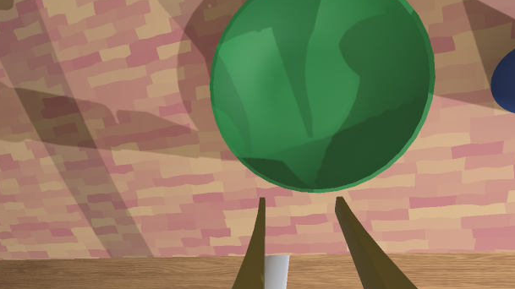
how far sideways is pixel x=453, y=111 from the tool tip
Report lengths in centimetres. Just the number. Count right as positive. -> +12.2
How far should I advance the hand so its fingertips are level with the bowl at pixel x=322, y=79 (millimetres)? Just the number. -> 59
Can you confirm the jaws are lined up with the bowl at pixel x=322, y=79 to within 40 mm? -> No
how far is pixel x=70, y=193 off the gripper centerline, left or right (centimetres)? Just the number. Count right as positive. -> -26.3
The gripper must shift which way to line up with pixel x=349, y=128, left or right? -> right
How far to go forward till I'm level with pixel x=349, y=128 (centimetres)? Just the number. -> 4.6
